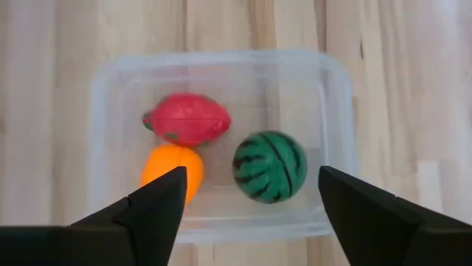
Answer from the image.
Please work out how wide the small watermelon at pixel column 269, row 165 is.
60 mm.
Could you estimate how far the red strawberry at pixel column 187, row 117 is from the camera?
191 mm.
